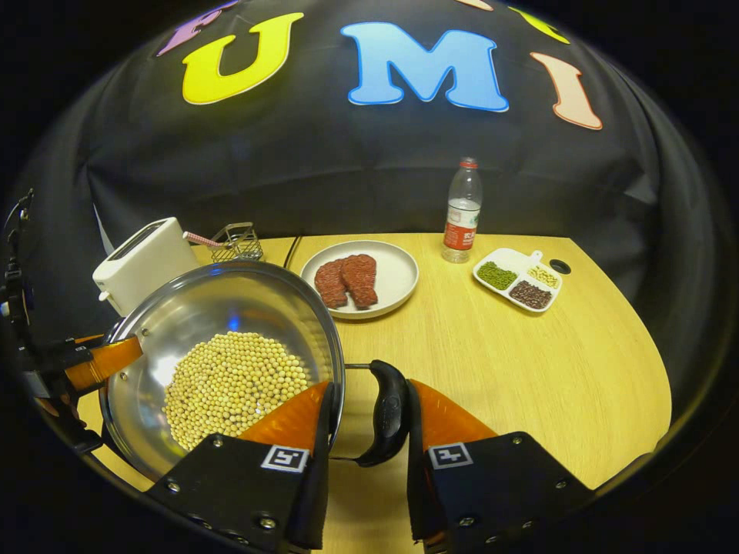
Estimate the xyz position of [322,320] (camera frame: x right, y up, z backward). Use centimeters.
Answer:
(-3.4, -3.6, -17.5)

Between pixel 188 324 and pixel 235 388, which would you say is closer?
pixel 235 388

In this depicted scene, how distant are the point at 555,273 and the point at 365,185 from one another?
455 mm

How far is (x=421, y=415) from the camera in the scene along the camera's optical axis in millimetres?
94

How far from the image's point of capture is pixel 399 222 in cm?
57.5

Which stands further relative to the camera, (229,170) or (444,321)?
(229,170)

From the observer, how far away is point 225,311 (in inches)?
9.27

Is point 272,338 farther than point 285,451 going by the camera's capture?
Yes

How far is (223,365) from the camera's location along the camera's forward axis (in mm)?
198

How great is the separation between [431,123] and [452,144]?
0.068 m

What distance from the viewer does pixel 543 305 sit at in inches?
13.21

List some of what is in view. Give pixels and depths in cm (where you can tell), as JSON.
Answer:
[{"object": "pot", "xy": [222, 308], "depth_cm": 23.5}, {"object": "water bottle", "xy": [463, 211]}]

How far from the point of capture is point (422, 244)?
1.793ft

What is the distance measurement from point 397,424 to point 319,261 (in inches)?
15.78

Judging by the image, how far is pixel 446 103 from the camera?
377 mm

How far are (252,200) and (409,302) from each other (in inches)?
18.04

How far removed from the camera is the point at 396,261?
47.5cm

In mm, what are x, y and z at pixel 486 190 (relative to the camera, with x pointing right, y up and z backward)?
(270, 228, -498)
